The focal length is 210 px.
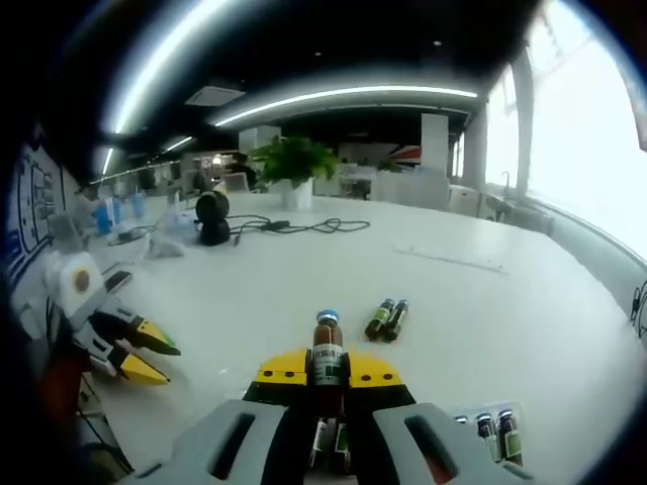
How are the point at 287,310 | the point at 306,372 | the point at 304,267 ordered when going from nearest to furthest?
the point at 306,372 < the point at 287,310 < the point at 304,267

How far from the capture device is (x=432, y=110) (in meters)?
3.604

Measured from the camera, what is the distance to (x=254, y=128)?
461.3cm

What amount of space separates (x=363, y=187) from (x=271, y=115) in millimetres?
3245

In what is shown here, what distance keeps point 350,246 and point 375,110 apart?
15.943 ft

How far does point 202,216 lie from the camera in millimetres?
474

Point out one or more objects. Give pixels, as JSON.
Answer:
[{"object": "small brown glass bottle", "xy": [327, 354]}]

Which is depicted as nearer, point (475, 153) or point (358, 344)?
point (358, 344)

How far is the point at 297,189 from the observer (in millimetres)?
845

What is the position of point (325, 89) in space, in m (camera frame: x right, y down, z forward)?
(-0.167, -3.107, 3.357)

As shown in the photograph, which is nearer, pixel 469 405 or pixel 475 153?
pixel 469 405

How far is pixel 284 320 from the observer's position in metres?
0.258

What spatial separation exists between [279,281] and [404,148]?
16.372ft

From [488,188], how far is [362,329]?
365.4cm

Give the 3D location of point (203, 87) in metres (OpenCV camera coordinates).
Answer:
(-2.314, -2.846, 2.442)

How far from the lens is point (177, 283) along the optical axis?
321mm

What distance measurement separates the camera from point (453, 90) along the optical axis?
2.564 metres

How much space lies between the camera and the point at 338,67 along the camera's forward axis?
266.1 centimetres
